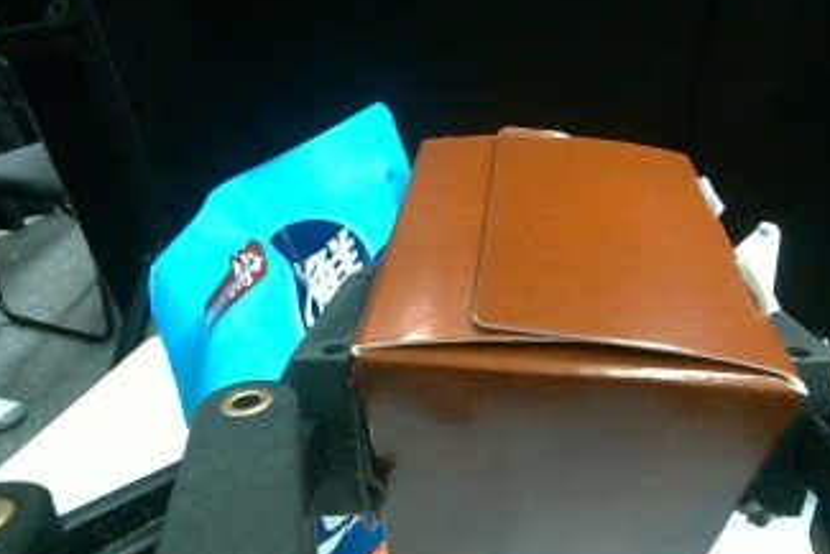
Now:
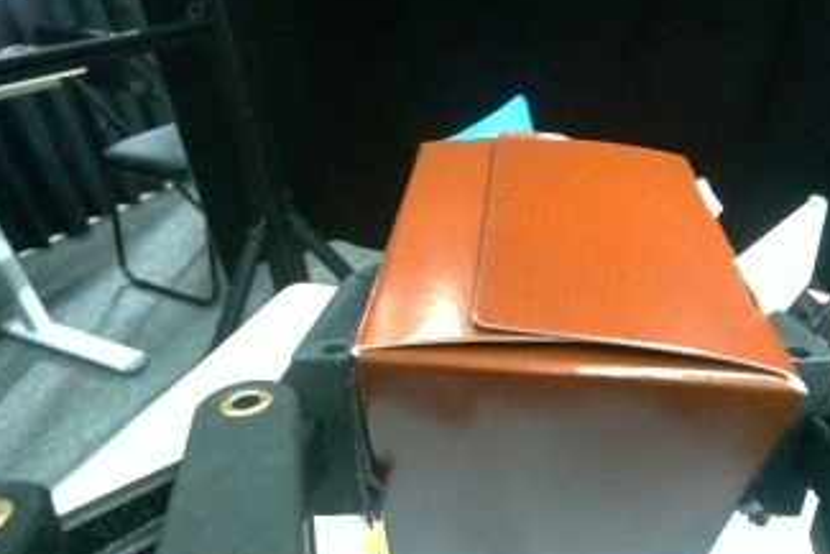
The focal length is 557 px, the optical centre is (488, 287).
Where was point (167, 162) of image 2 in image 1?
[39, 183]
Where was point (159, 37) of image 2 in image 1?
[9, 38]
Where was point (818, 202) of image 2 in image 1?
[770, 231]
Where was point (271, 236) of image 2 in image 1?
hidden
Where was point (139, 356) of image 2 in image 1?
[13, 407]
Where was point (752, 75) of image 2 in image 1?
[675, 74]
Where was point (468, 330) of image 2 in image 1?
moved
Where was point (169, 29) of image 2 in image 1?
[23, 30]
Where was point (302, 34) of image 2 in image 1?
[191, 36]
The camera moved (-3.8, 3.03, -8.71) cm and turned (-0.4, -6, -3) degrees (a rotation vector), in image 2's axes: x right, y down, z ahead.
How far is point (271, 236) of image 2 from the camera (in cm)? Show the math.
In image 1: hidden, so can't triangulate
Depth ≈ 150.2 cm
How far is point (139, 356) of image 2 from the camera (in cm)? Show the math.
In image 1: (13, 407)
Lens distortion: small
Corrected for the turn = (13, 407) rotated by (0.4, 6, 3) degrees = (101, 372)
Shift in x = 101 − 139 = -38 px
Pixels from centre = 101 − 488 = -387 px
Depth = (focal length × move right − pixels from centre × move ahead) ÷ shift = (557 × (-3.8) − (-387) × (-8.71)) ÷ (-38) = (-2116.6 − 3370.77) ÷ (-38) = -5487.37 ÷ (-38) = 144.4 cm
